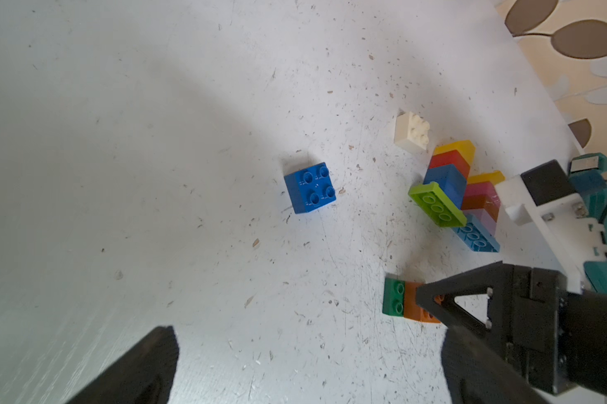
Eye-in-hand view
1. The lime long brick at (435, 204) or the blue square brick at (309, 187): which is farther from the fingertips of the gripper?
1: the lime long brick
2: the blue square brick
1
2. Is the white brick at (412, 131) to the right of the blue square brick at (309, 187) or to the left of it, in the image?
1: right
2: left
1
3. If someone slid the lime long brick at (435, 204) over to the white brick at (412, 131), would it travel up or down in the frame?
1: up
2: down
1
